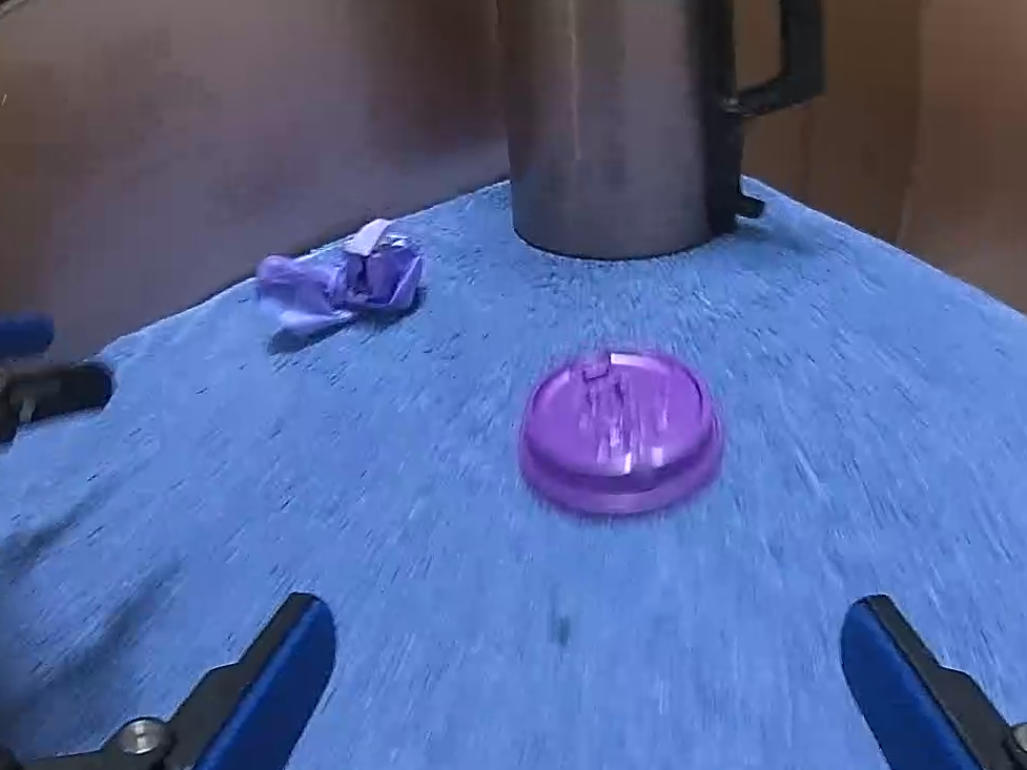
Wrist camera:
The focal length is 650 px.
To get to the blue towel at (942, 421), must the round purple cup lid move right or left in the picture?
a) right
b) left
a
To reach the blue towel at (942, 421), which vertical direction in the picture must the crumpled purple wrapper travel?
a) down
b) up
a
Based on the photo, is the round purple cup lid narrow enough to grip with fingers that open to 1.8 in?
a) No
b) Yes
a
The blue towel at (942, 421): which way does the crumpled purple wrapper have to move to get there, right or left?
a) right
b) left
a
